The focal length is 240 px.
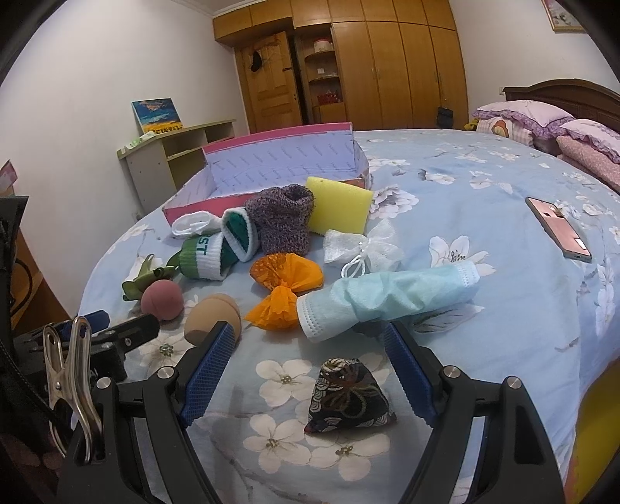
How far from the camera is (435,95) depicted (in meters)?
2.077

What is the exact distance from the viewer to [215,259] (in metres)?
0.214

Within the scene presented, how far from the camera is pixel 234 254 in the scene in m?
0.237

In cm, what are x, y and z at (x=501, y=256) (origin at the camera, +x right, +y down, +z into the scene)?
(18.1, -0.4, 17.4)

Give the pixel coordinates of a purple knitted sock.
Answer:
(283, 221)

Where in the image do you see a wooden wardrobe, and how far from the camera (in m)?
(388, 74), 2.047 m

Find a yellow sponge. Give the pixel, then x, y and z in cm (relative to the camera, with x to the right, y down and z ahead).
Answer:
(339,206), at (2.7, -5.2, 22.3)

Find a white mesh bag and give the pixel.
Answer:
(360,244)

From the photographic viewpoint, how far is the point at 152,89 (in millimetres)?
1216

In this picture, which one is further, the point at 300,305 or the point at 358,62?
the point at 358,62

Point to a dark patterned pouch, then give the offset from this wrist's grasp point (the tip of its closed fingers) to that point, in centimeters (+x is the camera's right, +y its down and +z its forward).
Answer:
(349, 396), offset (1.7, 2.9, -2.8)

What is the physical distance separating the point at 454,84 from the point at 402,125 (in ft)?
3.184

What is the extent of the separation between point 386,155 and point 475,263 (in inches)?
18.42

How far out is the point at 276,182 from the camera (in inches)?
15.60

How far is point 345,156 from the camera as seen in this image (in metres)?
0.374

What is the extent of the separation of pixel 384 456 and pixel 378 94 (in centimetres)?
306.0

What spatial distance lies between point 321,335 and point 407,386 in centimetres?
6.9

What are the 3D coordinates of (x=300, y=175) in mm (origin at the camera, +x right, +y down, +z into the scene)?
(-19, -150, 403)

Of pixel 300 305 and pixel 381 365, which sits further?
pixel 300 305

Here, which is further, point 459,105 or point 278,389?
point 459,105

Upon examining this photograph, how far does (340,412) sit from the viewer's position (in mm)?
100

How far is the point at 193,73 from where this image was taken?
5.529 feet
